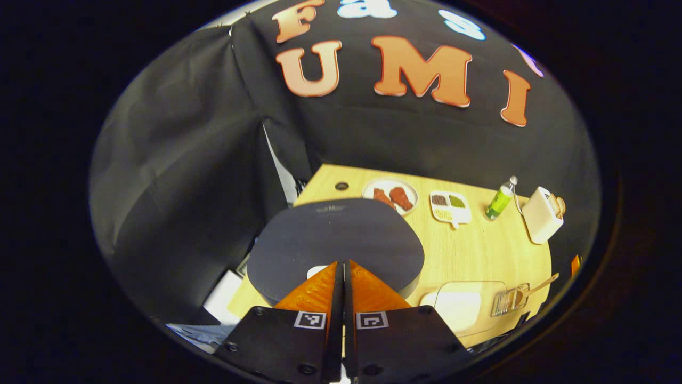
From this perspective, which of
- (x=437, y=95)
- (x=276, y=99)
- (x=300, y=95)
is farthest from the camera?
(x=276, y=99)

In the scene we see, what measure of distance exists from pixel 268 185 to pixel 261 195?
101 mm

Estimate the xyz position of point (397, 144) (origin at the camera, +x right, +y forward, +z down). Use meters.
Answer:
(0.216, 0.616, -0.214)

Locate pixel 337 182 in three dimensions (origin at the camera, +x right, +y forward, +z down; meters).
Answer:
(-0.018, 0.704, -0.049)

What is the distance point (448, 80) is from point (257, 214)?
133.4 cm

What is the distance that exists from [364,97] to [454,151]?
0.431 meters

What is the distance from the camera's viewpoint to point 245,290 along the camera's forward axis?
0.331 meters

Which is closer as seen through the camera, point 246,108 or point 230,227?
point 246,108

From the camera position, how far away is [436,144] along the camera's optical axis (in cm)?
57.2

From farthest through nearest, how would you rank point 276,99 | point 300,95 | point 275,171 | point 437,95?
point 275,171 > point 276,99 > point 300,95 > point 437,95

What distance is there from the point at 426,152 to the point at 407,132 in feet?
0.432

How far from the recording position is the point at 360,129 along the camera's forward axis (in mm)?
606

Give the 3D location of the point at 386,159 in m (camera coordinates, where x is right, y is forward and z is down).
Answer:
(0.184, 0.678, -0.159)

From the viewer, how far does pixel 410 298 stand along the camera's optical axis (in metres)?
0.282

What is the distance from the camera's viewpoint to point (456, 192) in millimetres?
609

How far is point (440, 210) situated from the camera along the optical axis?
1.636 feet

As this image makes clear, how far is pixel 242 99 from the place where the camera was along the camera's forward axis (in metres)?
0.654

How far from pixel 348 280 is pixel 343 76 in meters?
0.642

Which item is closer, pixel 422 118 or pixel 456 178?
pixel 422 118

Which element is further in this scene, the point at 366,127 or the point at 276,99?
the point at 276,99

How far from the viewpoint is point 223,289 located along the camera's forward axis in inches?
25.74

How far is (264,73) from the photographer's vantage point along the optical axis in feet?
1.926

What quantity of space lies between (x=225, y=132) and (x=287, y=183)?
2.377 ft
